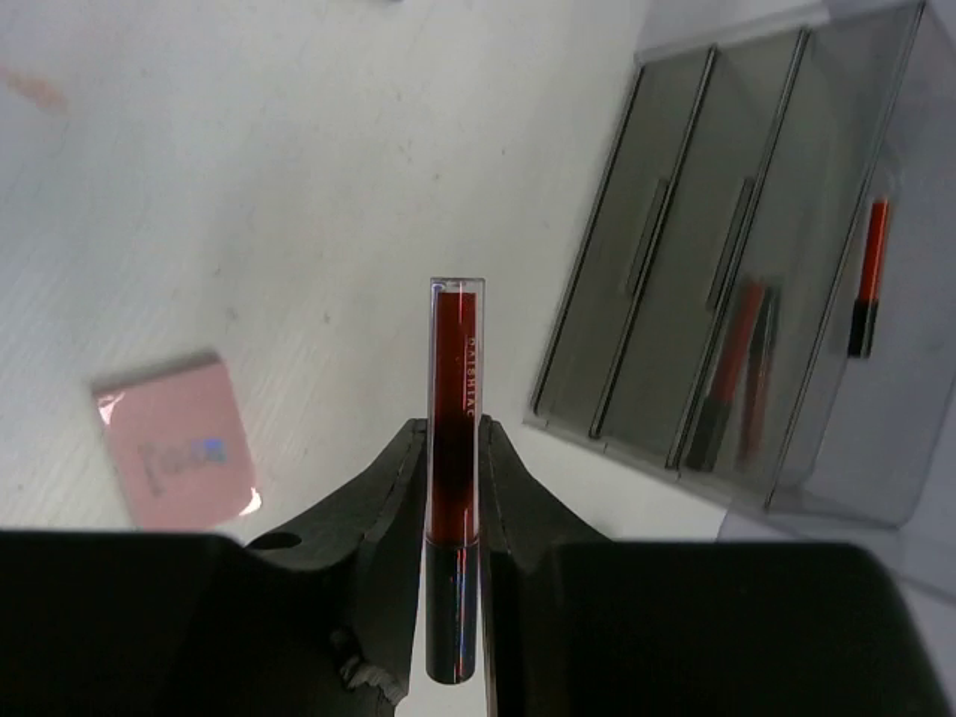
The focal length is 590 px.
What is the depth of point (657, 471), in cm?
30.7
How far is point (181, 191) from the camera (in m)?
0.239
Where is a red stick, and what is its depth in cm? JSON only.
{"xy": [456, 360], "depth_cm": 13.6}
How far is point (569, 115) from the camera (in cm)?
35.4
